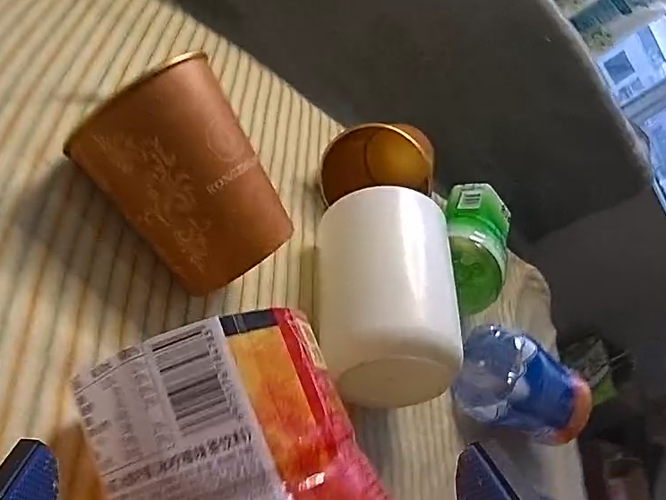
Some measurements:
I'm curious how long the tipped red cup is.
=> 8.3cm
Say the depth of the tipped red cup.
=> 19.9cm
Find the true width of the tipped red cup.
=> 5.7cm
